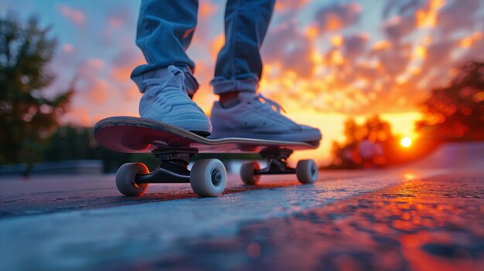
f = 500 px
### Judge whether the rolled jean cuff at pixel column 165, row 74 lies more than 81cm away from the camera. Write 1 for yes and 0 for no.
1

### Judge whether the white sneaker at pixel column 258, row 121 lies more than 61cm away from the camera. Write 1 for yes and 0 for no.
1

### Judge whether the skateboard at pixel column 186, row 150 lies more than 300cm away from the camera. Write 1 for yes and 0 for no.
0

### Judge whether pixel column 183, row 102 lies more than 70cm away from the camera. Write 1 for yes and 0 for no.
1

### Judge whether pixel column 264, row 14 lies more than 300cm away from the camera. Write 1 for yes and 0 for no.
0

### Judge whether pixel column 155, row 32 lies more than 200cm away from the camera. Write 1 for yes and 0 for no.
0

